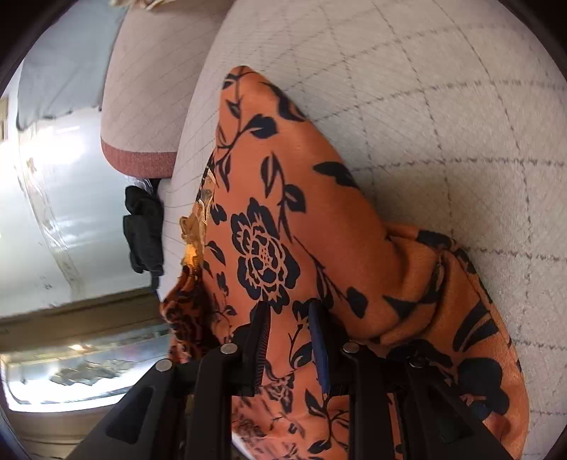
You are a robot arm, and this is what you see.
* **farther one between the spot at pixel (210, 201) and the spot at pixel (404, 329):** spot at pixel (210, 201)
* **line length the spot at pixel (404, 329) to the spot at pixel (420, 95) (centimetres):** 9.7
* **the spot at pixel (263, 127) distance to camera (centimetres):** 10.3
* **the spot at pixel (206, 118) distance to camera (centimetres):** 20.8
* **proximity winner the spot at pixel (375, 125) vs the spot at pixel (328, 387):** spot at pixel (328, 387)
